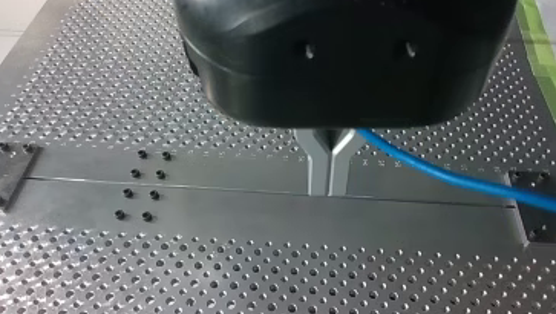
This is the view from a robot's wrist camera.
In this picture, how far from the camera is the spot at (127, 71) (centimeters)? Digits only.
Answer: 69.1
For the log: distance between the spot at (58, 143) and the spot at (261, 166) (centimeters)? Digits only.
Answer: 25.8
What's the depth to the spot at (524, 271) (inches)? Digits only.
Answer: 18.6
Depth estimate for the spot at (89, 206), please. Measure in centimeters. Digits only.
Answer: 53.3
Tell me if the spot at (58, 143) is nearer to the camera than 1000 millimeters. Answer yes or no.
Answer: Yes
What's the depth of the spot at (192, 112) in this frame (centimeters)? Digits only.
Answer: 63.3
